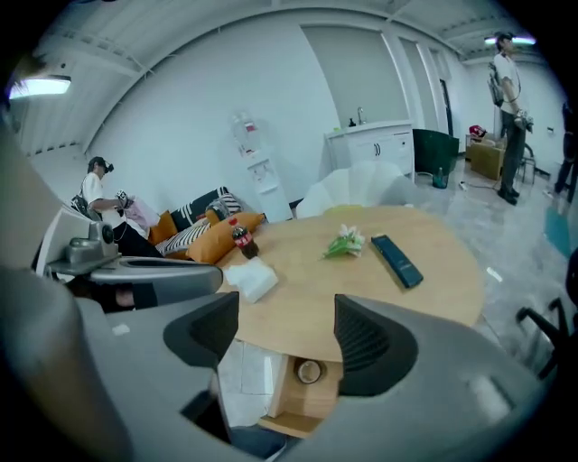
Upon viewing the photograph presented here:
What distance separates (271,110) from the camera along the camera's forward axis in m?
1.256

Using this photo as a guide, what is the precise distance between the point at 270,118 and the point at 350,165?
40.97 inches

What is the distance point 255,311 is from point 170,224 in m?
2.033

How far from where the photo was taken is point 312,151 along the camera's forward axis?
5.002ft

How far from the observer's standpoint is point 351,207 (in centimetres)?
101.1

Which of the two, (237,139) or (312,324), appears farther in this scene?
(237,139)

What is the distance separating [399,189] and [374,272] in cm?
74.7

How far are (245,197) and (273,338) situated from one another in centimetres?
170.2

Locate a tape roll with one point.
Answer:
[309,371]

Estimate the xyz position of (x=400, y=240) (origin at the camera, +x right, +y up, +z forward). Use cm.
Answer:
(31.6, -3.3, 31.4)

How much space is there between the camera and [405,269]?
0.231m

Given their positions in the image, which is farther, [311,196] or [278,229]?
[311,196]

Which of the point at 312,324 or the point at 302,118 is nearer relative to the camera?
the point at 312,324

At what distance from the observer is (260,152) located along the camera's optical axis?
123.4 cm

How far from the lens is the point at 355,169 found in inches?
40.71

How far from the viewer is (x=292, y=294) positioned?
0.309 m

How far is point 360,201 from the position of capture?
1.006 m

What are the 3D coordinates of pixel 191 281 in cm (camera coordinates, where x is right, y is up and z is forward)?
(-7.3, -4.1, 8.8)
